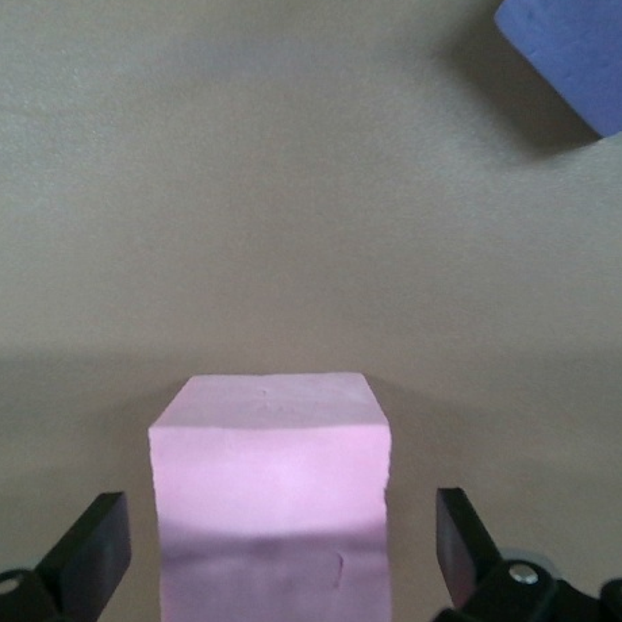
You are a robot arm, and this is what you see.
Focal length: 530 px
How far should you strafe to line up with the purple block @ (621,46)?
Right: 3.7 in.
